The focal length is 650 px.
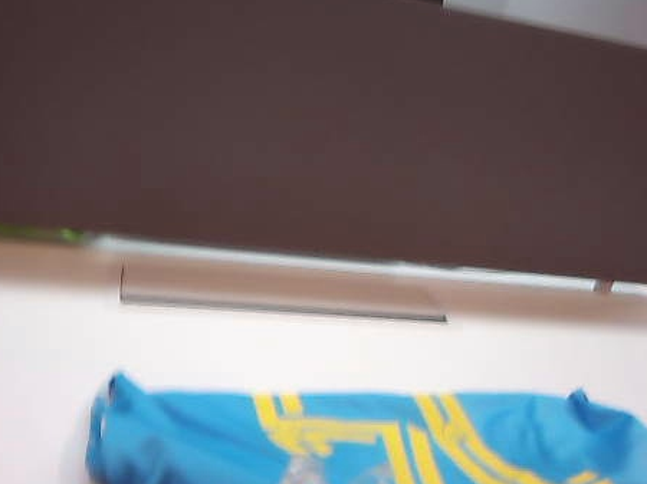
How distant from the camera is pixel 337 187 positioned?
809mm

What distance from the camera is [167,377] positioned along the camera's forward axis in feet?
1.800

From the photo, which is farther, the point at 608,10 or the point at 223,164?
the point at 608,10

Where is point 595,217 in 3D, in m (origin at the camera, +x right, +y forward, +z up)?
(0.372, 0.903, 0.033)

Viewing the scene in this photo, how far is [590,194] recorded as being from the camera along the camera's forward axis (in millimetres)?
886

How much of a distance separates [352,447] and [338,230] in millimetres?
388

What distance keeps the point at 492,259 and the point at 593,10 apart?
2935 mm

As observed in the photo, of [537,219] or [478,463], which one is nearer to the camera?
[478,463]

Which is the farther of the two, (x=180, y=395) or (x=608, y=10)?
(x=608, y=10)

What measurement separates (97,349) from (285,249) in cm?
31.6

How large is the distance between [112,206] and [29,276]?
0.436 ft

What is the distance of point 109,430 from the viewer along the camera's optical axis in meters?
0.420

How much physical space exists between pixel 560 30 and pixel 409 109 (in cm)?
19.7

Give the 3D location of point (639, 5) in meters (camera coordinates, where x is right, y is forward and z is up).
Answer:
(1.571, 3.346, 1.179)

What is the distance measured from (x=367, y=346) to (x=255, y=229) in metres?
0.228

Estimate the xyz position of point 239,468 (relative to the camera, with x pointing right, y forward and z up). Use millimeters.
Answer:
(-52, 395, -139)

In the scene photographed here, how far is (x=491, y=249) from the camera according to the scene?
2.926 ft

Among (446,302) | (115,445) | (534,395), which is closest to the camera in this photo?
(115,445)

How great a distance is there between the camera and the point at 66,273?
0.697 m

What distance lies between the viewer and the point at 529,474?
1.570ft

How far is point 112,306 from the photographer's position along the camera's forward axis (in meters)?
0.647

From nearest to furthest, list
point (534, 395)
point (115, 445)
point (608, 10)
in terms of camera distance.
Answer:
point (115, 445) < point (534, 395) < point (608, 10)

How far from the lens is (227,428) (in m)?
0.476
